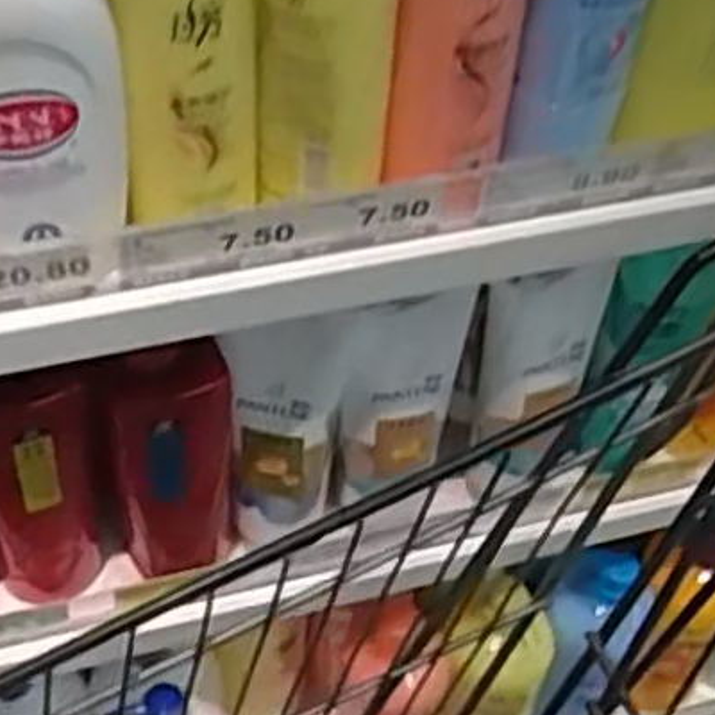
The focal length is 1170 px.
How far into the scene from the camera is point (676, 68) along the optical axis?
0.563 meters

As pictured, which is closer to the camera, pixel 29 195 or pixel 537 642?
pixel 29 195

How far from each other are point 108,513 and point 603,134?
1.324 feet

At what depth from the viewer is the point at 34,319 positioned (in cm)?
53.8

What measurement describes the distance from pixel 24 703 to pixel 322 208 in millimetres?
505

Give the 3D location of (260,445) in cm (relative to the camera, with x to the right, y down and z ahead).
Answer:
(-6.0, 5.4, 71.9)

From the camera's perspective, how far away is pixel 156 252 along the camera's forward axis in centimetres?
53.9

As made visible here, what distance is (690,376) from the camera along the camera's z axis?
0.525 meters

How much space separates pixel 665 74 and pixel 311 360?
0.252 meters

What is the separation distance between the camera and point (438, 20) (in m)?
0.504

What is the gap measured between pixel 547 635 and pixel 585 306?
1.097 feet

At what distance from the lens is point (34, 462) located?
65.0 centimetres

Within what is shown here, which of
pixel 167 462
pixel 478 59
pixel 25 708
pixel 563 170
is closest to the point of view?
pixel 478 59

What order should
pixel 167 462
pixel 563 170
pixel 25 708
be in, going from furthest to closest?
pixel 25 708 > pixel 167 462 > pixel 563 170

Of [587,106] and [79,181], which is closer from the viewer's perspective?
[79,181]

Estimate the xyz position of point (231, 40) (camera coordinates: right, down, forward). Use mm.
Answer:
(-54, -136, 491)

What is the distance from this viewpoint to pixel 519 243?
0.589 meters

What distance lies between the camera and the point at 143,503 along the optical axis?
73.2 centimetres

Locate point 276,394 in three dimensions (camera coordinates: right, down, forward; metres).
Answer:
(-0.048, 0.021, 0.691)

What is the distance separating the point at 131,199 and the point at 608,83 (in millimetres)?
231

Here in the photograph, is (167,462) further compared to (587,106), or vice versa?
(167,462)

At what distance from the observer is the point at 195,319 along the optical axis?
55.8 cm

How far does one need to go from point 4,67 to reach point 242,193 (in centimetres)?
14.5
